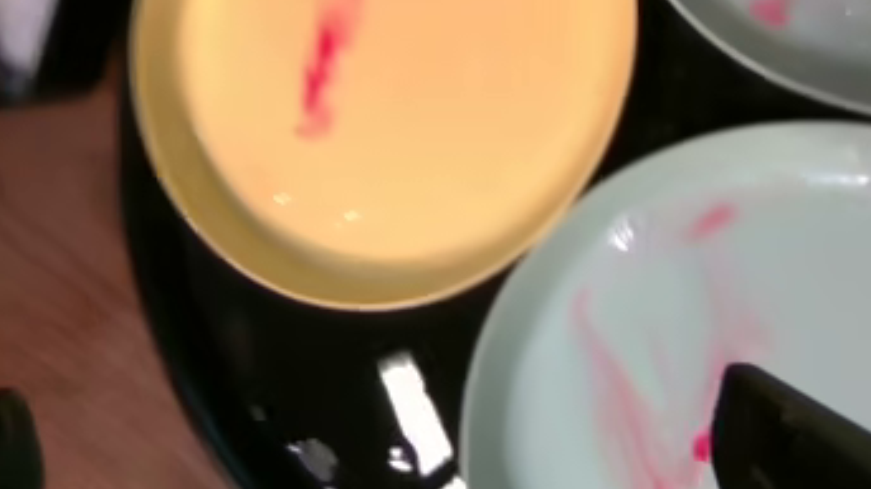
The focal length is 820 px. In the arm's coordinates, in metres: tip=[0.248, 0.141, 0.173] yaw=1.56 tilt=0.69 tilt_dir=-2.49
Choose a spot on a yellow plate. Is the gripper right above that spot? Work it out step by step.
Yellow plate: at (386, 36)
Going straight down, the gripper lands at: (608, 310)
Error right in the image ~ -0.073 m
Error up in the image ~ 0.089 m
Image right, in the arm's axes = (cos(yaw), sin(yaw)) = (cos(1.56), sin(1.56)) = (0.011, 1.000)
Image up, in the arm's axes = (-sin(yaw), cos(yaw)) = (-1.000, 0.011)
Move = error right * image right + error up * image up = -0.073 * (0.011, 1.000) + 0.089 * (-1.000, 0.011) = (-0.090, -0.072) m
Target = tip + move = (0.248, 0.141) + (-0.090, -0.072) = (0.158, 0.069) m
Distance to move = sqrt((-0.090)**2 + (-0.072)**2) = 0.115 m
Lined up (within 0.02 m)? 0.115 >= 0.02, so no
